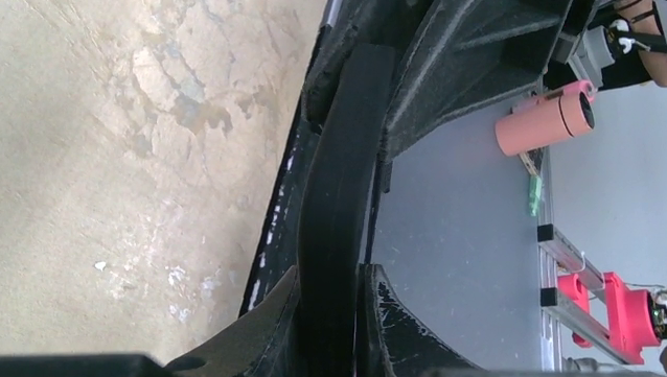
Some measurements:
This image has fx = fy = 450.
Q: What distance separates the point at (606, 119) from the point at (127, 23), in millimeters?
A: Close to 2935 millimetres.
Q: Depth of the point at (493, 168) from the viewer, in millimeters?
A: Estimated at 681 millimetres.
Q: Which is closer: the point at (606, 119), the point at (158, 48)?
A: The point at (158, 48) sits closer.
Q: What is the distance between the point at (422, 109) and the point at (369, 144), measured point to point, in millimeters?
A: Roughly 45 millimetres.
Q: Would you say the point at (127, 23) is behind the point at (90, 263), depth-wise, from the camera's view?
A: Yes.
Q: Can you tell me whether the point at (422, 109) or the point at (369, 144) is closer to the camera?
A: The point at (369, 144) is closer to the camera.
